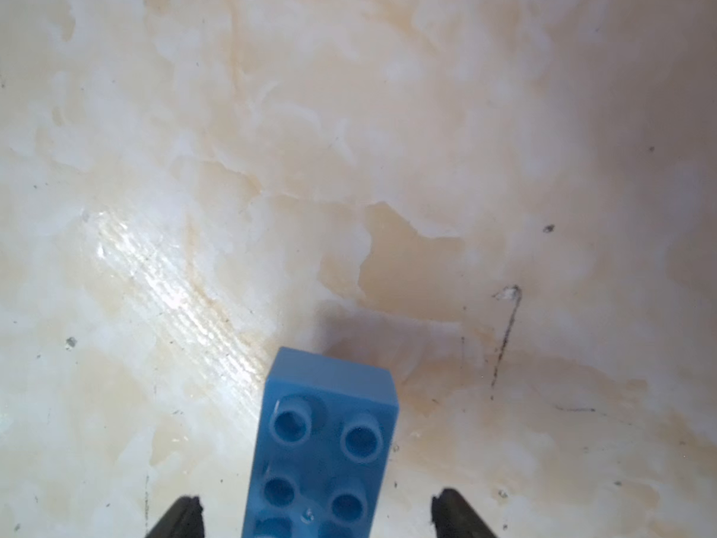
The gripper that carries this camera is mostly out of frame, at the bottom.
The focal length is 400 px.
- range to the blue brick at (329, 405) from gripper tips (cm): 3
